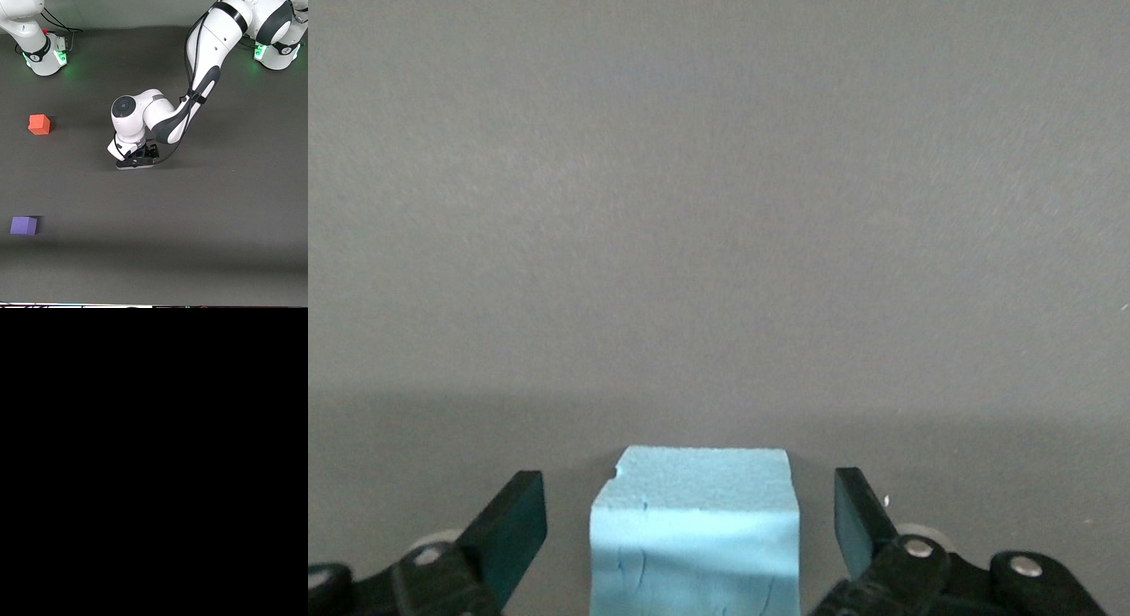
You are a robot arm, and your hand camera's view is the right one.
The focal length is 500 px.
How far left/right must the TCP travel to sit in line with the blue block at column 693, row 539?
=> 0.2 cm to the right.
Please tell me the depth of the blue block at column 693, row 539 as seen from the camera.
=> 14.1 cm.
